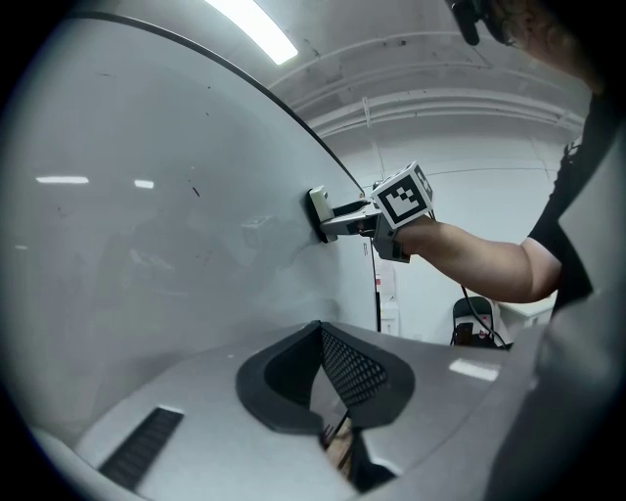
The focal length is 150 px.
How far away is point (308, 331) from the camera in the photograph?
95 millimetres

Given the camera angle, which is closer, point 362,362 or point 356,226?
point 362,362

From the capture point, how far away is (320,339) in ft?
0.326

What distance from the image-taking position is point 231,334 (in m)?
0.137

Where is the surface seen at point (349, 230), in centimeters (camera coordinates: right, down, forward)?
(5.9, -3.3, 25.3)

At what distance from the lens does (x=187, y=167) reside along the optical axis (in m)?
0.113

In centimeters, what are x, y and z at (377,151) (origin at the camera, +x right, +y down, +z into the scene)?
(76.9, -123.7, 157.6)

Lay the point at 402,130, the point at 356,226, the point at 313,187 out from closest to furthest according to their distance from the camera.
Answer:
the point at 356,226, the point at 313,187, the point at 402,130

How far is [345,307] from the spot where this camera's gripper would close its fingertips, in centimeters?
32.4

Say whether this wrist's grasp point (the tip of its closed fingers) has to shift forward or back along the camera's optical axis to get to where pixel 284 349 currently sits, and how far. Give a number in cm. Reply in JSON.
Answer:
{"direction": "back", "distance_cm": 3.9}

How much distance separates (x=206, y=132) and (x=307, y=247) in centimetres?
23.8

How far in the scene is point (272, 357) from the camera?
6.3cm

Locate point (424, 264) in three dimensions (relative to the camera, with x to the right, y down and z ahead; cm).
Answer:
(111.8, 15.8, 132.4)

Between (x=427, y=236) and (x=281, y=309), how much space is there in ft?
0.808

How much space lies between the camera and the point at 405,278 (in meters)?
1.401

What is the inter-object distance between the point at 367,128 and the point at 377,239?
7.436ft

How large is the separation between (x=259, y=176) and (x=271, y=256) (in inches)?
4.75

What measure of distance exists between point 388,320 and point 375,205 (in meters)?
1.429

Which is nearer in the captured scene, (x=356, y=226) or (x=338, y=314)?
(x=356, y=226)

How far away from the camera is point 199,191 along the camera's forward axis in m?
0.125

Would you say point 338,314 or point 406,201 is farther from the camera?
point 338,314

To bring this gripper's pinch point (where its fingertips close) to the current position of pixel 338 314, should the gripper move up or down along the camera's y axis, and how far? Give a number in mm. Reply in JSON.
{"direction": "down", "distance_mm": 115}

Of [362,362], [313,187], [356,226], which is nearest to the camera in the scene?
[362,362]

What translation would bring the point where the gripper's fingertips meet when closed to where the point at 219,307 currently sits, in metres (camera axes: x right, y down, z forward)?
(-0.109, 0.008, 0.023)

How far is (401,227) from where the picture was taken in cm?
20.4

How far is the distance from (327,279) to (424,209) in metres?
0.235

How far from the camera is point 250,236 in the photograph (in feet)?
0.586
